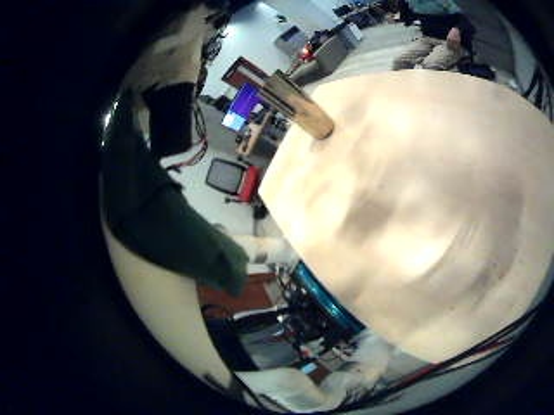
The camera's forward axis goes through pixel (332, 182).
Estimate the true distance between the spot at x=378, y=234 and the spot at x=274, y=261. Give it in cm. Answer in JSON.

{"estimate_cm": 36.1}

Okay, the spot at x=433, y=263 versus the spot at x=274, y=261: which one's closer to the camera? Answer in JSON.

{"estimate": "spot at x=433, y=263"}

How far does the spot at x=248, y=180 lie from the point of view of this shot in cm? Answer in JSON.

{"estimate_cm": 144.6}

